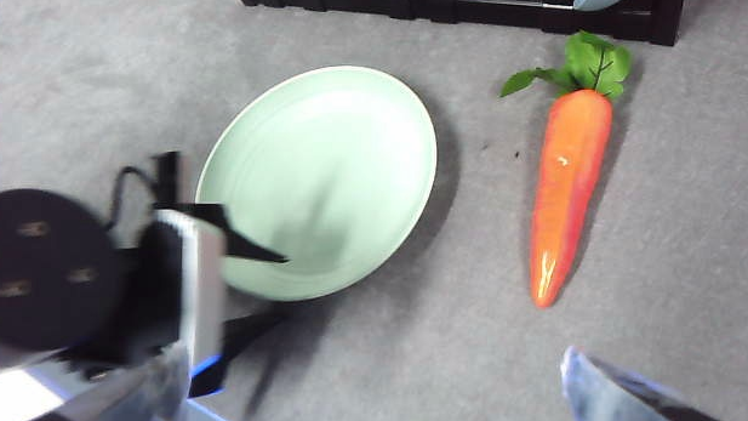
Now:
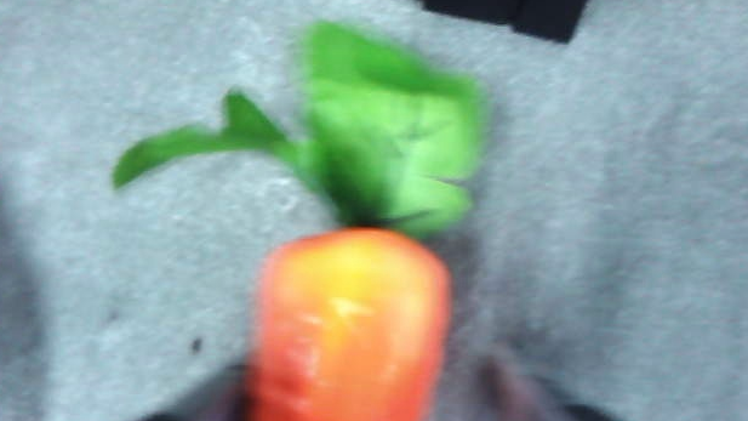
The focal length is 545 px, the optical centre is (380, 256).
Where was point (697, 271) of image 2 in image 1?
[723, 120]
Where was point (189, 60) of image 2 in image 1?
[516, 62]
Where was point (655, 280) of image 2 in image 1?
[705, 124]
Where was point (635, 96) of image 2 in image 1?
[700, 62]
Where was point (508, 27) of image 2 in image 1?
[647, 42]
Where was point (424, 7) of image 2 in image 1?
[612, 37]
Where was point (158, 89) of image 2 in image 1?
[503, 73]
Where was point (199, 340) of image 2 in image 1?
[518, 152]
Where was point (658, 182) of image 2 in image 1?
[708, 91]
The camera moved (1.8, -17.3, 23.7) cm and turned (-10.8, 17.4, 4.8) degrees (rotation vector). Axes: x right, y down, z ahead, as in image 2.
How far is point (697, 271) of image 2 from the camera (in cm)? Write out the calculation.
In image 1: (723, 120)
Lens distortion: small
Corrected for the turn = (723, 120) rotated by (10.8, -17.4, -4.8) degrees = (523, 9)
Parallax in y = 9 − 271 = -262 px
Pixels from centre = 9 − 256 = -247 px
Depth = (focal length × move down − pixels from centre × move ahead) ÷ parallax = (545 × (-17.3) − (-247) × 23.7) ÷ (-262) = (-9428.5 − (-5853.9)) ÷ (-262) = -3574.6 ÷ (-262) = 13.6 cm
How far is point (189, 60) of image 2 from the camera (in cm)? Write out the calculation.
In image 1: (516, 62)
Lens distortion: small
Corrected for the turn = (516, 62) rotated by (10.8, -17.4, -4.8) degrees = (330, -62)
Parallax in x = 330 − 189 = 141 px
Pixels from centre = 330 − 380 = -50 px
Depth = (focal length × move right − pixels from centre × move ahead) ÷ parallax = (545 × 1.8 − (-50) × 23.7) ÷ 141 = (981 − (-1185)) ÷ 141 = 2166 ÷ 141 = 15.4 cm
